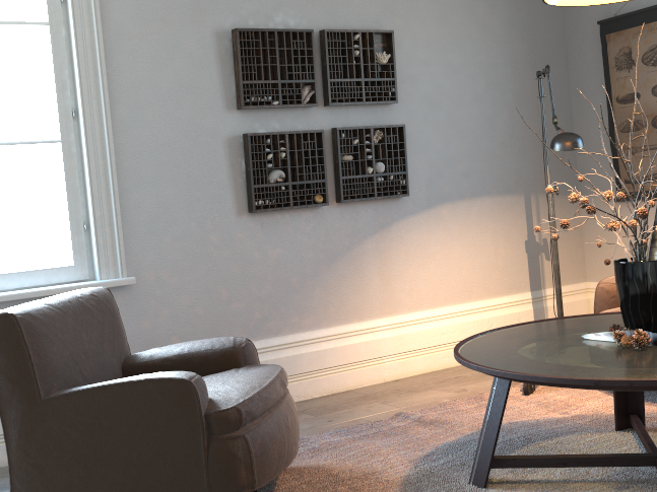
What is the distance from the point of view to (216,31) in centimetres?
462

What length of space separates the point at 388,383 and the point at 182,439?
7.79ft

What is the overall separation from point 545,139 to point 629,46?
1.19 metres

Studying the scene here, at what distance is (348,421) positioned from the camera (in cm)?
429

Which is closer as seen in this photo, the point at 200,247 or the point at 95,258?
the point at 95,258

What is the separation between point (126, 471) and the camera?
2868 mm

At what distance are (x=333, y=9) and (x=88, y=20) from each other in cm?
142

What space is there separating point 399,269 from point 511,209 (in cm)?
94

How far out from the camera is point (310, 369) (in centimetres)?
486

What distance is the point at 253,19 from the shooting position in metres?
4.74

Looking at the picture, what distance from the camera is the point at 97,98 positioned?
4268 mm

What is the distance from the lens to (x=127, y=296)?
4.36 meters

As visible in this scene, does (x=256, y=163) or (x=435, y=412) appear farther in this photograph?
(x=256, y=163)

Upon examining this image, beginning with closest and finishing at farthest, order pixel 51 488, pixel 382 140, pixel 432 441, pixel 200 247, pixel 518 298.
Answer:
pixel 51 488, pixel 432 441, pixel 200 247, pixel 382 140, pixel 518 298

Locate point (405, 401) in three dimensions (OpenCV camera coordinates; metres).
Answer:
(0.39, 0.79, 4.61)

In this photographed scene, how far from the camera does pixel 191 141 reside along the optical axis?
4.55 m

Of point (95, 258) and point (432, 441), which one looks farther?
point (95, 258)

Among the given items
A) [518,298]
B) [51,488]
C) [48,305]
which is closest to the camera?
[51,488]

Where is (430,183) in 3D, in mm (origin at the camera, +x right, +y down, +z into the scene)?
(599, -373, 5352)

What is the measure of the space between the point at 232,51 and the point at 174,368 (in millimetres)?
1908

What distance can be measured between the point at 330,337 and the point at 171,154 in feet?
4.38

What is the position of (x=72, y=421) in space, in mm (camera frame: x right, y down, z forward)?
(-827, 568, 2888)

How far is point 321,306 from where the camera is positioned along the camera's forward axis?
4.95m
